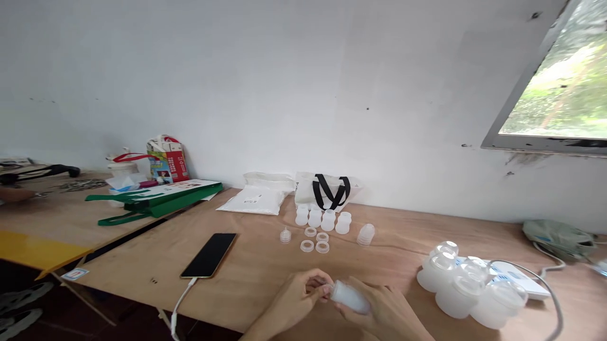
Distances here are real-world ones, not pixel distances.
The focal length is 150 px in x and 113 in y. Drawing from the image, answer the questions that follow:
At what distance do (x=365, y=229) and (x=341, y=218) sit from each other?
8.8 cm

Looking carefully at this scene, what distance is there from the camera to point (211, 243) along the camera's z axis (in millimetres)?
485

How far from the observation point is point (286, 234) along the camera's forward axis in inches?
19.87

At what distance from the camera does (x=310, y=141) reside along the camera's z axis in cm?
71.4

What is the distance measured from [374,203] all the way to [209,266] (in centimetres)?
71.9

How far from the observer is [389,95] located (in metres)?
0.587

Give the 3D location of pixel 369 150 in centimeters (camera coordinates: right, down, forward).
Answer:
(27.4, -12.6, 67.8)

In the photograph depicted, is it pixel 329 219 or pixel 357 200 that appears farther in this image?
pixel 357 200

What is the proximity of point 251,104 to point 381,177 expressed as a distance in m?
0.751

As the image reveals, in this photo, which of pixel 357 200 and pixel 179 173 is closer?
pixel 357 200

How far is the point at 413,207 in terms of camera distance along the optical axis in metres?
0.739

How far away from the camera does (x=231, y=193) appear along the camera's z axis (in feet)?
2.742

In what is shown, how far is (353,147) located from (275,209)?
0.501m

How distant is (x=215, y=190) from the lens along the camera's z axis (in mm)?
867

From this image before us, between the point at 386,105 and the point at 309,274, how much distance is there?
758 millimetres

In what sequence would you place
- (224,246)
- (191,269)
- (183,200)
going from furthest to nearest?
(183,200), (224,246), (191,269)

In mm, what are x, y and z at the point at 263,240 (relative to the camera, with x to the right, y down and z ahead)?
(-150, 304, 508)

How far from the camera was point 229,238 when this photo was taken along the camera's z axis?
1.667 ft

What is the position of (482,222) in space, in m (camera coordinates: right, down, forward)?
(0.804, 0.308, 0.695)

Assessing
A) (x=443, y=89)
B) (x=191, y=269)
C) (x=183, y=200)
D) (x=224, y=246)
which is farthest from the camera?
(x=183, y=200)

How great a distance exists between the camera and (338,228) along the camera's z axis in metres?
0.556

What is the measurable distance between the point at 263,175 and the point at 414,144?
2.442 feet

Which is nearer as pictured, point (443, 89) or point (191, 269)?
point (191, 269)
